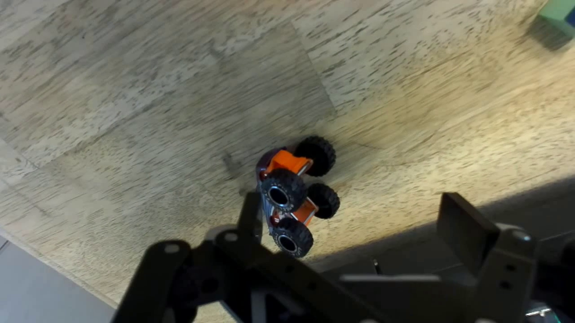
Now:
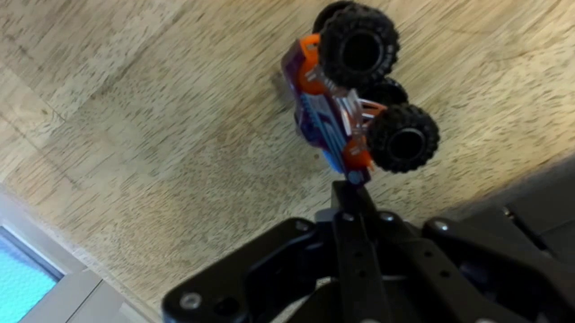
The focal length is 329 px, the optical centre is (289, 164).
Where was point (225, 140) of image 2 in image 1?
[181, 193]
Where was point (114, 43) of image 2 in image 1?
[89, 119]
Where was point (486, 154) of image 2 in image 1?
[372, 218]
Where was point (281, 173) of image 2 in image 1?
[225, 218]
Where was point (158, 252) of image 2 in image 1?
[118, 262]
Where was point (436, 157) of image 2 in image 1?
[339, 217]
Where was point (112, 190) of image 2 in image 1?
[80, 219]
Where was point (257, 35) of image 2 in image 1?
[214, 129]
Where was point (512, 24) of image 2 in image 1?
[398, 146]
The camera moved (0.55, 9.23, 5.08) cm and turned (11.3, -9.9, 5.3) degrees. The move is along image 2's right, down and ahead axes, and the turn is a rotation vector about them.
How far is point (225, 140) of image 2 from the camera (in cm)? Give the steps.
In image 1: (181, 193)
Lens distortion: small
Without the rotation = (181, 193) rotated by (-11.3, 9.9, -5.3) degrees = (244, 265)
Parallax in y = 265 - 140 = 125 px
Pixels from centre = 265 - 164 = 101 px
Depth = (focal length * move down - pixels from centre * move ahead) / parallax = (329 * 9.23 - 101 * 5.08) / 125 = (3036.67 - 513.08) / 125 = 2523.59 / 125 = 20.2 cm
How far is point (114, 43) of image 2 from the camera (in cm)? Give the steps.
In image 1: (89, 119)
Lens distortion: small
Without the rotation = (89, 119) rotated by (-11.3, 9.9, -5.3) degrees = (160, 200)
Parallax in y = 200 - 43 = 157 px
Pixels from centre = 200 - 164 = 36 px
Depth = (focal length * move down - pixels from centre * move ahead) / parallax = (329 * 9.23 - 36 * 5.08) / 157 = (3036.67 - 182.88) / 157 = 2853.79 / 157 = 18.2 cm
